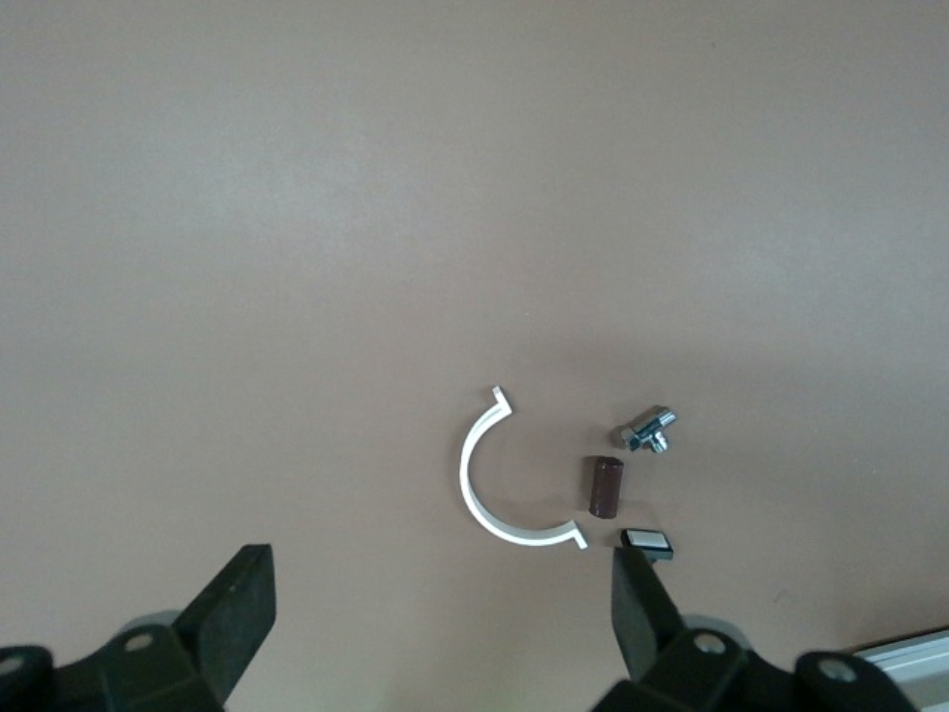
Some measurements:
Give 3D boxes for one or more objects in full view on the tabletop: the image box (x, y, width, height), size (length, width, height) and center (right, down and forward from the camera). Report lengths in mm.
- metal pipe fitting: [620, 405, 56, 49], [58, 43, 20], [189, 83, 612] mm
- dark brown cylinder: [589, 457, 35, 62], [63, 29, 24], [141, 140, 618] mm
- white curved plastic part: [460, 387, 127, 162], [196, 93, 20], [35, 139, 620] mm

